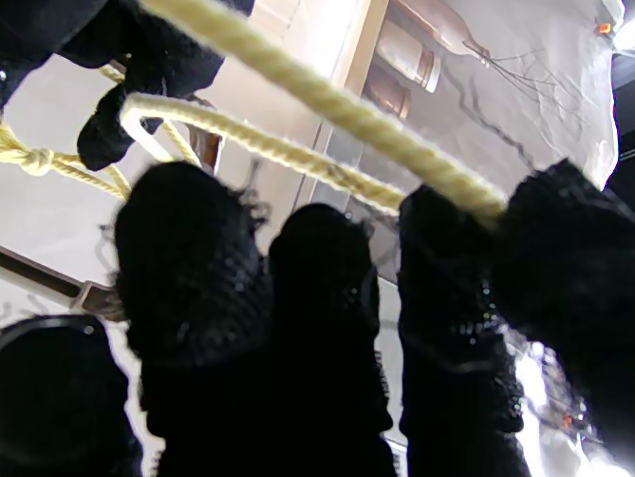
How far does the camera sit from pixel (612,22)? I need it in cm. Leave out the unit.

103

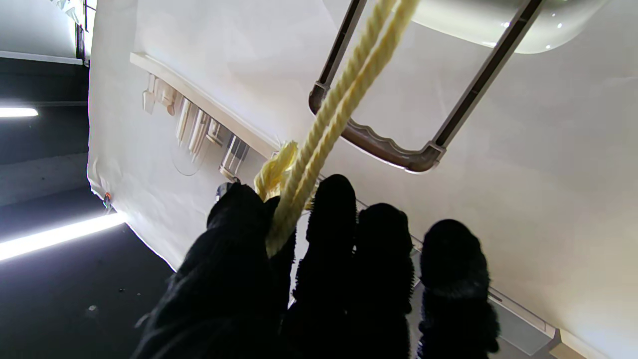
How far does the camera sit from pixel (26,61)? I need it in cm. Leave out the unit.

286

